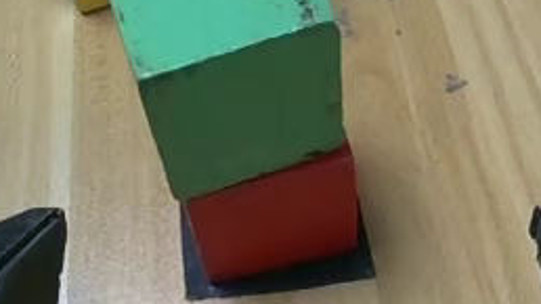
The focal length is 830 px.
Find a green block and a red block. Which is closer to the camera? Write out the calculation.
Green block: pixel (231, 38), depth ≈ 15.6 cm
Red block: pixel (288, 216), depth ≈ 19.6 cm
Comparison: 15.6 < 19.6
Answer: green block
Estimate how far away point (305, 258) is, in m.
0.211
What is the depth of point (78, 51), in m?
0.269
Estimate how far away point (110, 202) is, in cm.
23.3
